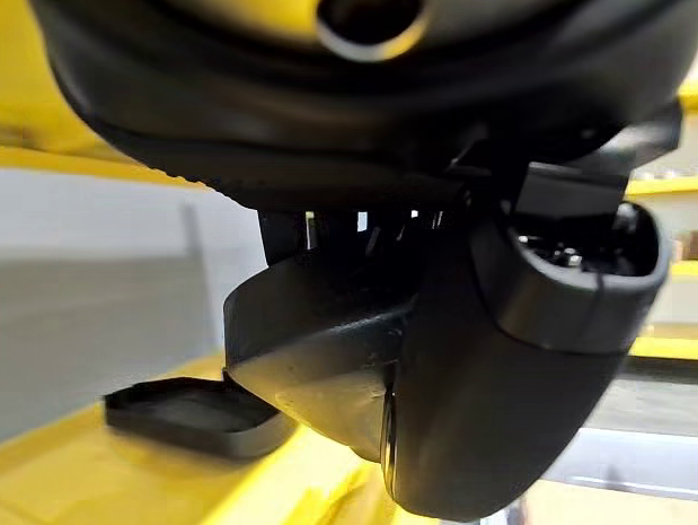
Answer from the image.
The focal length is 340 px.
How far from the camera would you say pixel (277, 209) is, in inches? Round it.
~3 inches

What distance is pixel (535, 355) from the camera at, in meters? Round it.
~0.06 meters

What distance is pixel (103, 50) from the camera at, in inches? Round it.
~2 inches

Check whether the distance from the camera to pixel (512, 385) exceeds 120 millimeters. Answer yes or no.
no

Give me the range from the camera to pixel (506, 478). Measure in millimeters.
~76 millimeters

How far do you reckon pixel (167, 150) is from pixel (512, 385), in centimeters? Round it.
~8 centimeters

